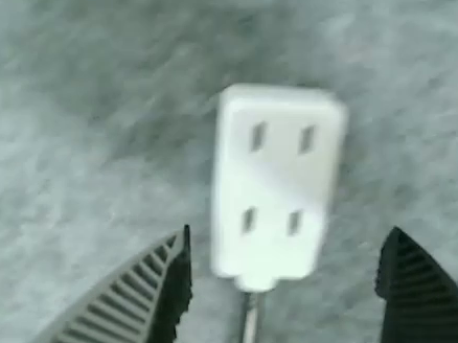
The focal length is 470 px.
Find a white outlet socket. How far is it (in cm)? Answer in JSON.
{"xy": [275, 188], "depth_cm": 12.4}
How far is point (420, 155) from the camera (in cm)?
13.9
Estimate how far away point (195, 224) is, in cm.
14.8
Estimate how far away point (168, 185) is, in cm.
14.3
